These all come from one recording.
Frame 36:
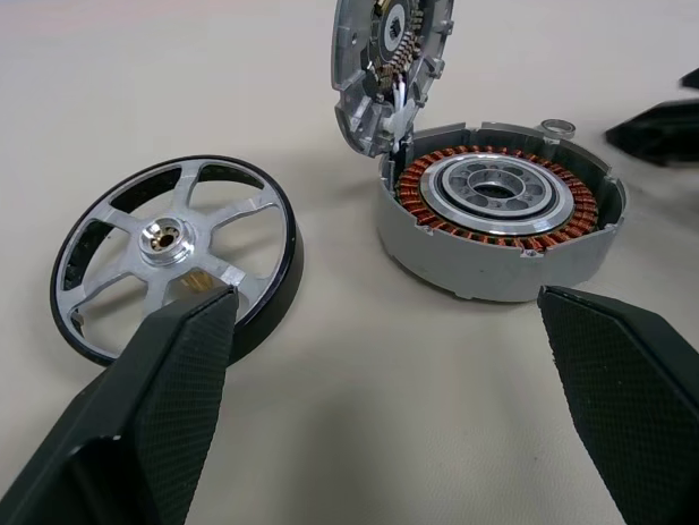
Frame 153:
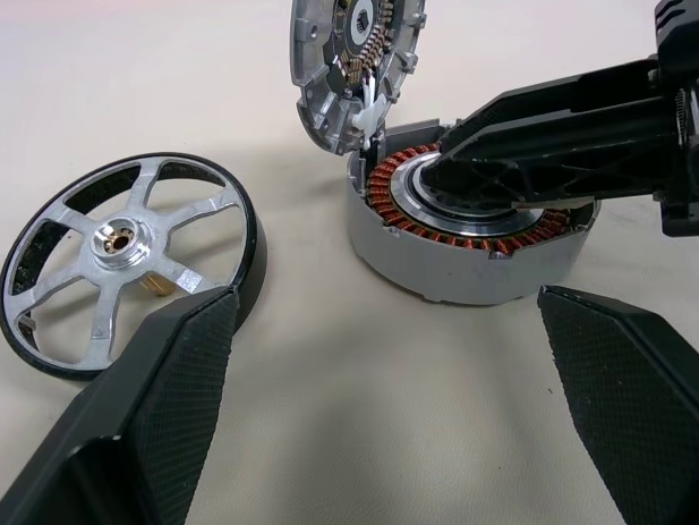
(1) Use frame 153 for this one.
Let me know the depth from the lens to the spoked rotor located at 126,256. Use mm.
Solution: I'd estimate 133 mm.
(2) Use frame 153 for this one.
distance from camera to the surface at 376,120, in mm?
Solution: It's about 181 mm away.
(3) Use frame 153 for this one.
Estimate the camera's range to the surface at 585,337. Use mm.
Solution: Looks like 84 mm.
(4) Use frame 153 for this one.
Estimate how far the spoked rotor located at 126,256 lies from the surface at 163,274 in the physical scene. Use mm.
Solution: 13 mm
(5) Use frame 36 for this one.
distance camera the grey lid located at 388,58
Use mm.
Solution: Estimated at 165 mm.
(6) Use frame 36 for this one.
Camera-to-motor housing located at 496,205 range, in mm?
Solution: The depth is 166 mm.
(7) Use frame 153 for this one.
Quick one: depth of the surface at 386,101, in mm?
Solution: Depth: 187 mm.
